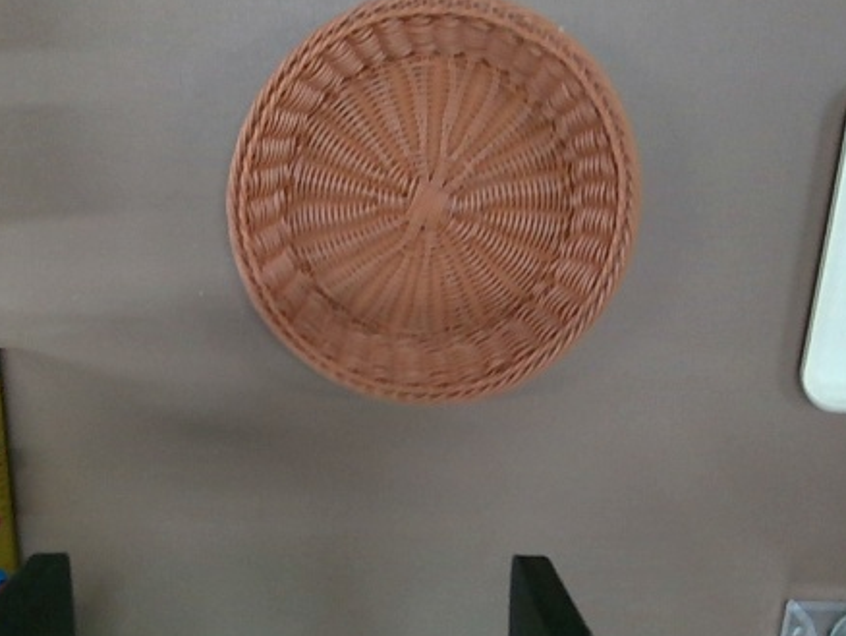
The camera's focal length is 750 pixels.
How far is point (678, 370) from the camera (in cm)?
62.0
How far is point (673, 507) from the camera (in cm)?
65.1
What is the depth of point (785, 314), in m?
0.61
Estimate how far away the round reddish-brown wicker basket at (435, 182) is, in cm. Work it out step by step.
Actual size ≈ 29.0 cm
Edges: (228, 196), (638, 196)
Size in pixels = 638 − 228 = 410 px
Distance = focal length × actual size / size in pixels = 750 × 29.0 / 410 = 53.0 cm
